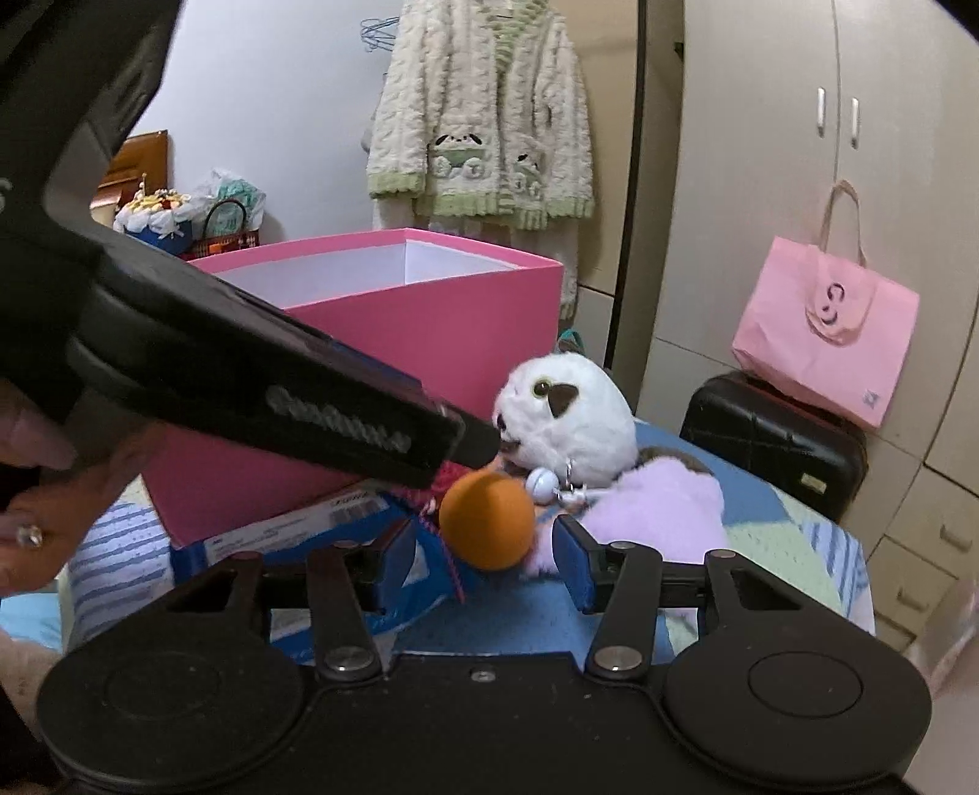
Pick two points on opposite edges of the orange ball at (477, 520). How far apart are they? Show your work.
Actual size ≈ 4.0 cm
Edge pixels: (438, 520), (535, 520)
Apparent size = 535 − 438 = 97 px
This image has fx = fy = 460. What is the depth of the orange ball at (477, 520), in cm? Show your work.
Distance = focal length × actual size / apparent size = 460 × 4.0 / 97 = 19.0 cm
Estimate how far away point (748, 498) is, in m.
0.266
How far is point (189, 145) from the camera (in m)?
0.967
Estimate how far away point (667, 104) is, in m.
0.903
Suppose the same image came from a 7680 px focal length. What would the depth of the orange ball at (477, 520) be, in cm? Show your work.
Distance = focal length × actual size / apparent size = 7680 × 4.0 / 97 = 316.7 cm
